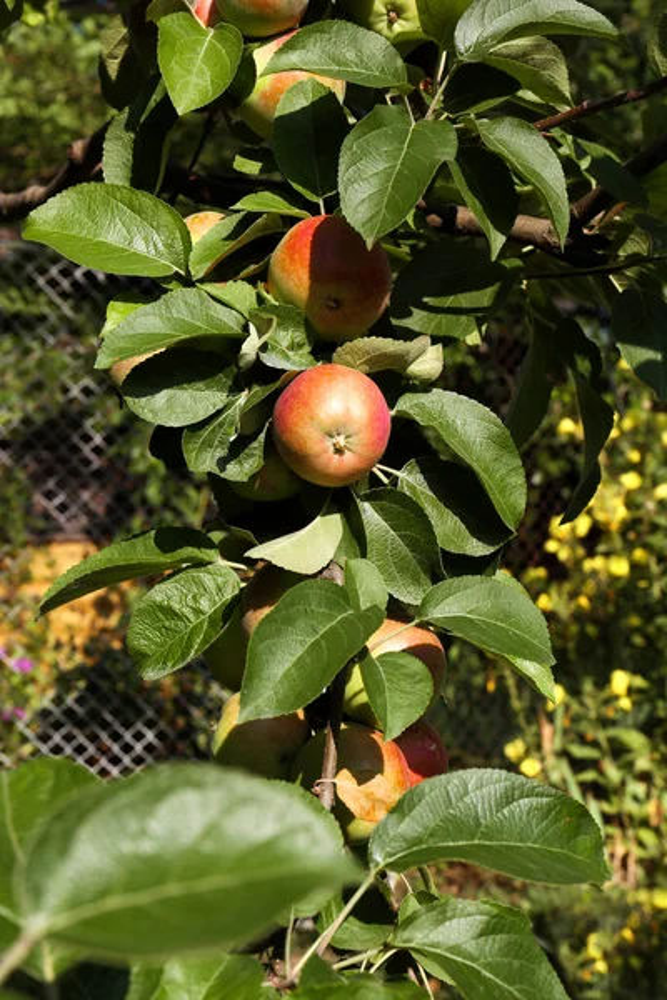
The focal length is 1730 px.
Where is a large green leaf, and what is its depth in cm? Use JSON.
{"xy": [175, 864], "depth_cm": 51.7}
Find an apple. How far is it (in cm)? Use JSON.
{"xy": [330, 277], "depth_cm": 87.1}
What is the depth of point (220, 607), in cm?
88.7
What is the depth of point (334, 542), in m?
0.877
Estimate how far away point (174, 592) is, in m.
0.876
